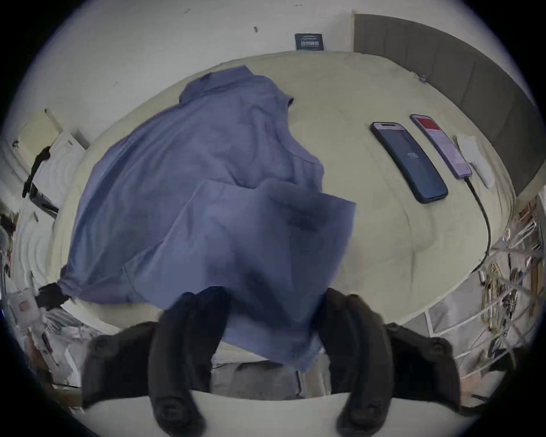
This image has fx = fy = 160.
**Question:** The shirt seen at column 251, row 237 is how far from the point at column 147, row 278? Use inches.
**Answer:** 6.7

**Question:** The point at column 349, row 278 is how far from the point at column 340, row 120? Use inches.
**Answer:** 8.8

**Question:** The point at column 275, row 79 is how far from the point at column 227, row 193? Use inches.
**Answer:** 13.2

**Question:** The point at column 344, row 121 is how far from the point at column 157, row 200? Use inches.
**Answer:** 11.8

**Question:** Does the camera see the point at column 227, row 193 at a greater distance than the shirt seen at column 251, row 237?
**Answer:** Yep.

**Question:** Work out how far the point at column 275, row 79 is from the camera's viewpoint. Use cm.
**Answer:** 30.5

